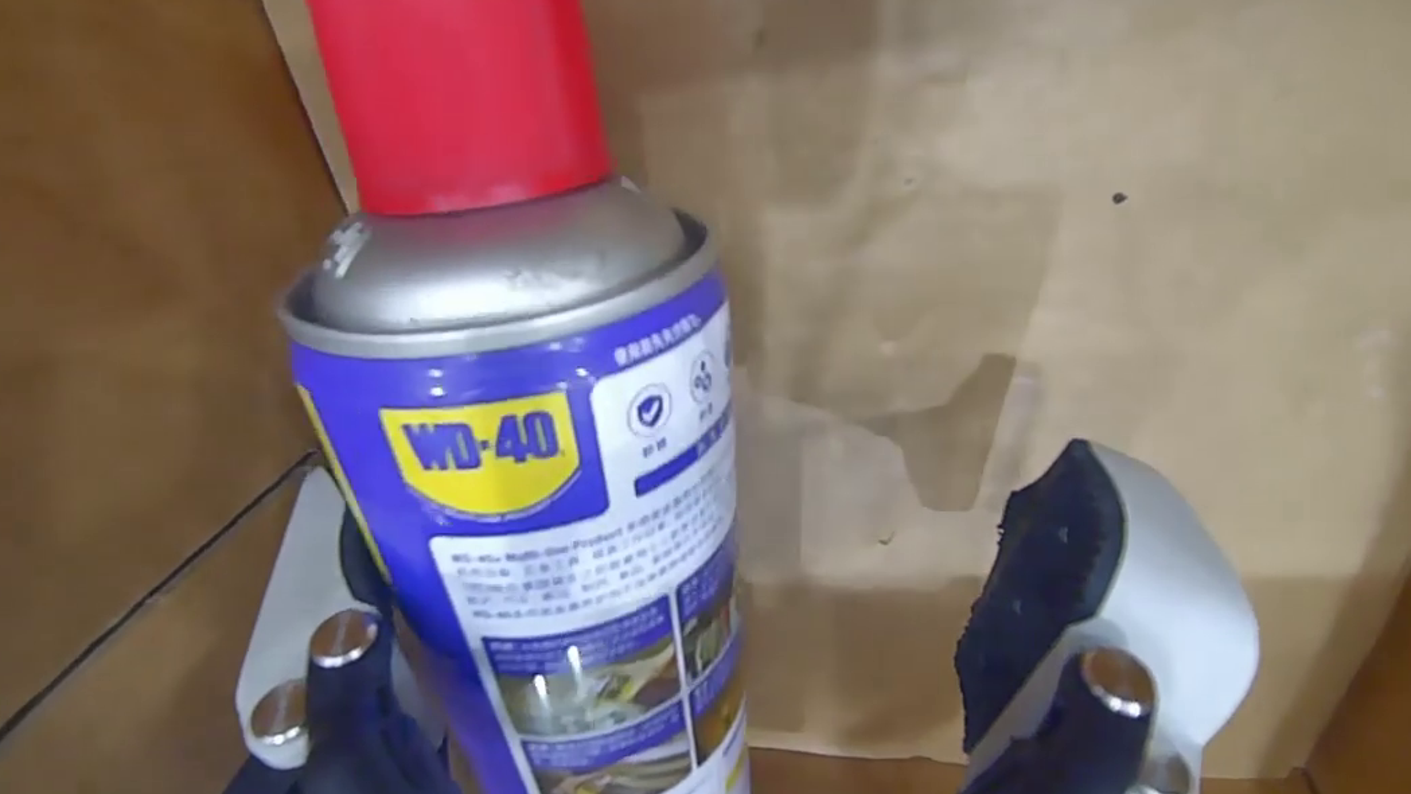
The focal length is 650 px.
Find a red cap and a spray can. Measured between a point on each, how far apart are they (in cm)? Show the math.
Red cap: pixel (456, 50), depth ≈ 6.5 cm
Spray can: pixel (510, 341), depth ≈ 6.7 cm
Gap in the image plane ≈ 3.1 cm
Depth gap = 6.7 − 6.5 = 0.2 cm
Straight-line distance = √(gap in the image plane² + depth gap²) = √(3.1² + 0.2²) = 3.1 cm
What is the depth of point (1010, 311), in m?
0.114
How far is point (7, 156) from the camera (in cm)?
7.6
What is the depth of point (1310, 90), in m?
0.085
